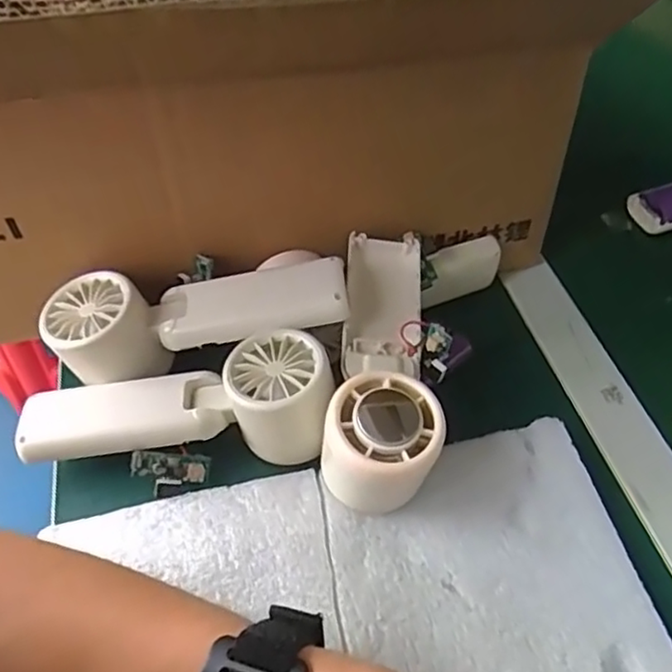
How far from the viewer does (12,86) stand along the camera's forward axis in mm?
297

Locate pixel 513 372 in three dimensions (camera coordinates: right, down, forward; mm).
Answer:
(123, 25, 444)

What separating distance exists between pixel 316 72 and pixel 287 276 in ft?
0.355

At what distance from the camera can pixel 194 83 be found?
0.303m

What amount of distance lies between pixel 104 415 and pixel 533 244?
300 millimetres

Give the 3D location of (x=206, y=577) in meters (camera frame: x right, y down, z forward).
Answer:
(-0.061, 0.115, 0.308)

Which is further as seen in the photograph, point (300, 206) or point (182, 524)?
point (300, 206)

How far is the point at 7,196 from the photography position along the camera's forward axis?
0.341m

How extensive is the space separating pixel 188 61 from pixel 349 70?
75 mm

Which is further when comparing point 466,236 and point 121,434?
point 466,236

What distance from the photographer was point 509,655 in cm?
28.2

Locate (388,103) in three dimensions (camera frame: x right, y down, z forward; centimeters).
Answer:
(2.8, -12.1, 34.7)

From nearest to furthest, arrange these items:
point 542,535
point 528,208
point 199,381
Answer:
point 542,535
point 199,381
point 528,208

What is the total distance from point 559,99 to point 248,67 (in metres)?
0.182

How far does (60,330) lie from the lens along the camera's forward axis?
0.358 meters

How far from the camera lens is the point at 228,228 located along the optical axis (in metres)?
0.374

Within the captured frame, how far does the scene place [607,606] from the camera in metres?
0.295

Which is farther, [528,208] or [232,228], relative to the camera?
[528,208]

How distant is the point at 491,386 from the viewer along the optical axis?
445mm

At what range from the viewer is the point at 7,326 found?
1.303ft

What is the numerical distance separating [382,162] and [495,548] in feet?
0.723

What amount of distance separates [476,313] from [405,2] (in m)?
0.240

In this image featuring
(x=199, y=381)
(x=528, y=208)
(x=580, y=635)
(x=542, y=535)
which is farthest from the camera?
(x=528, y=208)
